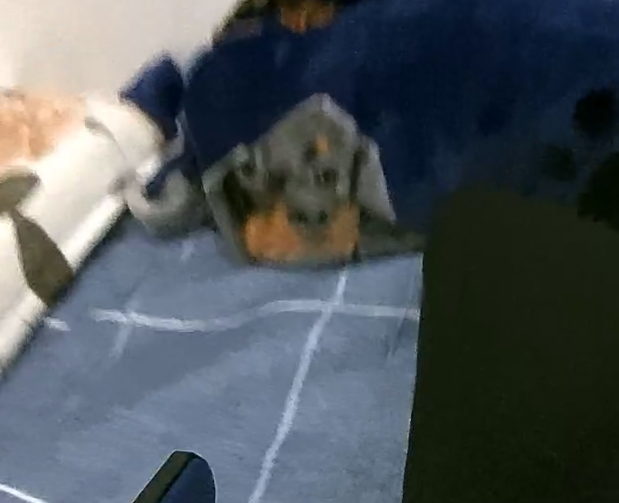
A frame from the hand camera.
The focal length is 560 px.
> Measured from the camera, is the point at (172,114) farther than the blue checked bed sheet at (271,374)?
yes
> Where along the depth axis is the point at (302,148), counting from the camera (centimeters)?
27.3cm.
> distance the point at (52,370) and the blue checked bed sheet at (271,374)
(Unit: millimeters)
approx 141mm
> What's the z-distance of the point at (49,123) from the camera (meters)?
The point at (49,123) sits about 0.407m away.
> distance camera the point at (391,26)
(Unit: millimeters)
The point at (391,26) sits about 278mm away.
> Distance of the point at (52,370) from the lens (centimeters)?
Estimated at 28.5cm.
